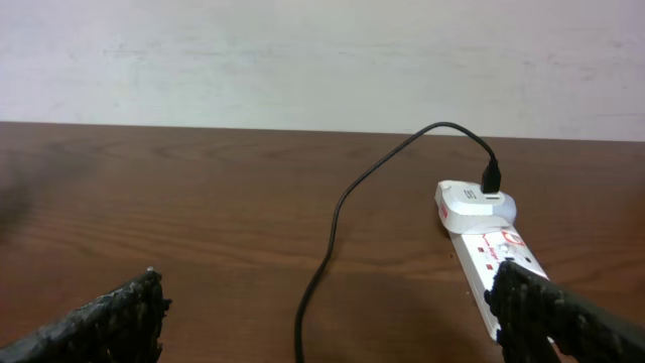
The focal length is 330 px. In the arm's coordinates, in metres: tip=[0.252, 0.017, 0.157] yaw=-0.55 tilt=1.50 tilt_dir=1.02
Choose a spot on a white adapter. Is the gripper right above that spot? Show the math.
White adapter: pixel (478, 213)
Where the gripper would land: below the picture
Gap right in the picture ≈ 0.152 m
Gap up in the picture ≈ 0.196 m
Picture right, in the arm's axes = (cos(yaw), sin(yaw)) = (cos(-0.55), sin(-0.55)) = (0.853, -0.523)
Picture up, in the arm's axes = (-sin(yaw), cos(yaw)) = (0.523, 0.853)
Move = gap right × picture right + gap up × picture up = 0.152 × (0.853, -0.523) + 0.196 × (0.523, 0.853) = (0.232, 0.088) m
New position = tip + move = (0.252, 0.017) + (0.232, 0.088) = (0.484, 0.105) m
Length of the move = √(0.232² + 0.088²) = 0.248 m
Lined up (within 0.02 m)? 0.248 ≥ 0.02, so no
